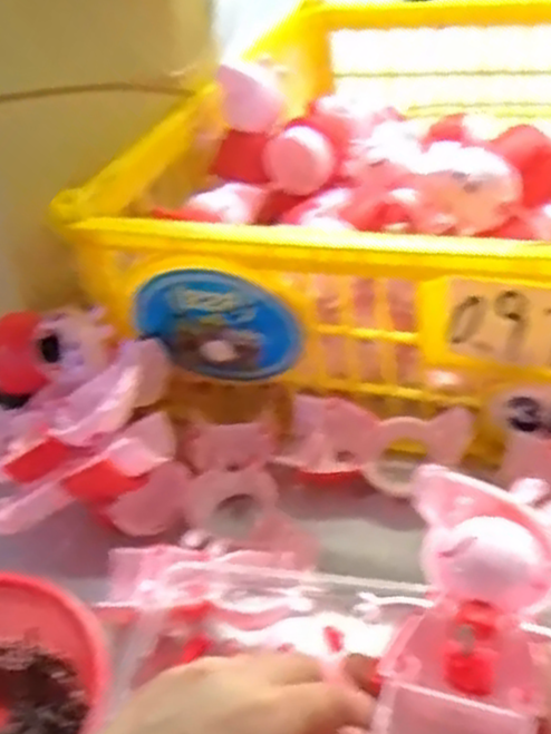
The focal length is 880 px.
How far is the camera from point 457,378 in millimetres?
489

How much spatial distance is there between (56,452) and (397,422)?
188 mm

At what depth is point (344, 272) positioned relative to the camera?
1.533 feet

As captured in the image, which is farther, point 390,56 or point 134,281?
point 390,56

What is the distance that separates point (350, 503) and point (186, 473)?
91 mm

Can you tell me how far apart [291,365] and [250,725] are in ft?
0.833

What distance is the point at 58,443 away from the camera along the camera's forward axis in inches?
18.94

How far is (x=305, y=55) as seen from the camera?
822 millimetres

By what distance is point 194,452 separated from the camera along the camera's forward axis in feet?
1.613

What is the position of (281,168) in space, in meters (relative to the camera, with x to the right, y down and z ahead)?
(0.004, -0.141, 0.619)

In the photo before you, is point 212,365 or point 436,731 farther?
point 212,365

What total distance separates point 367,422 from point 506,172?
0.545 ft

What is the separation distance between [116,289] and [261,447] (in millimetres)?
127

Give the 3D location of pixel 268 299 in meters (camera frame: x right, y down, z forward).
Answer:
(-0.004, -0.038, 0.489)

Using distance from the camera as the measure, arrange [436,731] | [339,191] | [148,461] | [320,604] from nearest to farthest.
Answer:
[436,731] → [320,604] → [148,461] → [339,191]

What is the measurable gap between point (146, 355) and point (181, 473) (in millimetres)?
74

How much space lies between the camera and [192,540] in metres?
0.460

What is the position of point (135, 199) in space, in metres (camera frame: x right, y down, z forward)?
(-0.090, -0.108, 0.566)

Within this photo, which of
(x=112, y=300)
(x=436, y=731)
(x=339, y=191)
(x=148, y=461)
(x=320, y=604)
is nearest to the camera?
(x=436, y=731)

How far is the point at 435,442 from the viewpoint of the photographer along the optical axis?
19.19 inches

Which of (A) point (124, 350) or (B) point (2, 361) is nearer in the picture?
(A) point (124, 350)

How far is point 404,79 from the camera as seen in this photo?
83.7 centimetres

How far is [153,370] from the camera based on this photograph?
1.705ft
